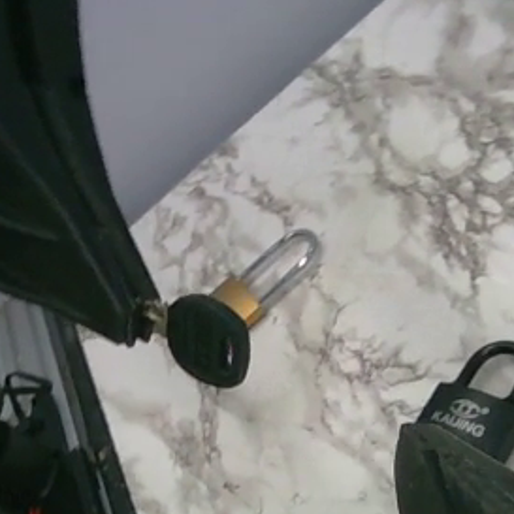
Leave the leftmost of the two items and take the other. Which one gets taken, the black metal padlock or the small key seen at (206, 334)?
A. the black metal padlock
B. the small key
A. the black metal padlock
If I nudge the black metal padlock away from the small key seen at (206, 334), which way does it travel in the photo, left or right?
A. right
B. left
A. right
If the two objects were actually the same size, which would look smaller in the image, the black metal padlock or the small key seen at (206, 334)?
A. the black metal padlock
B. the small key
A. the black metal padlock
